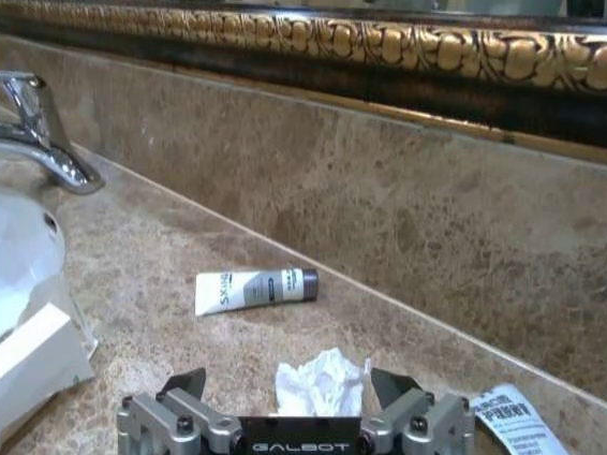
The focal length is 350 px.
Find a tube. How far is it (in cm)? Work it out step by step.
Position in the image: (221, 290)
Edge pixels: (195, 295), (317, 278)
Size in the image = √((317 − 195)² + (295 − 278)²) = 123 px
Physical size ≈ 11.5 cm
Depth = focal length × physical size ÷ size in the image = 350 × 11.5 ÷ 123 = 32.7 cm
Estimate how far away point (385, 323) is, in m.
0.31
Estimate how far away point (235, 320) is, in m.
0.32
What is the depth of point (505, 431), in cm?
20.9
